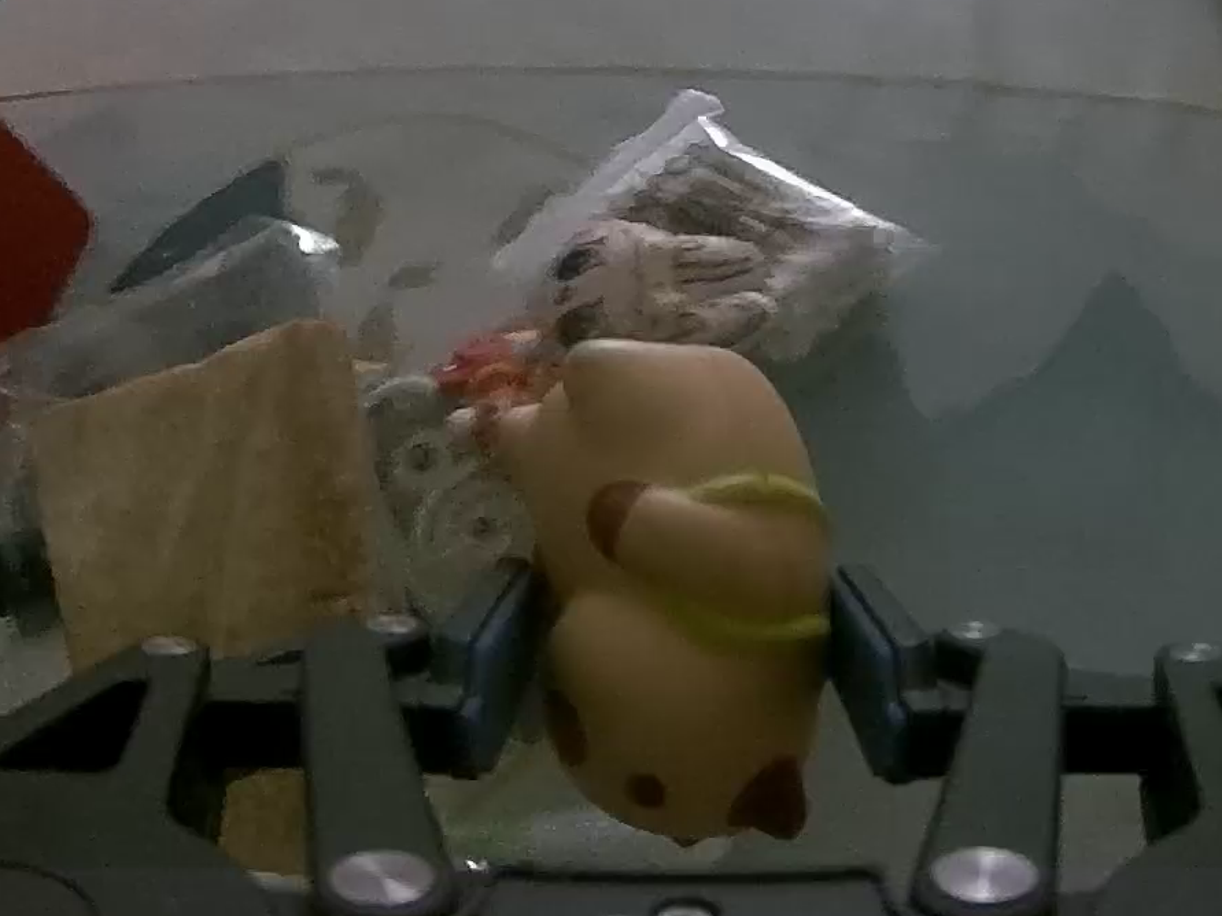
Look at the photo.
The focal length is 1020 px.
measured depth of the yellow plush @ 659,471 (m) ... 0.13
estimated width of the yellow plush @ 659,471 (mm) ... 35
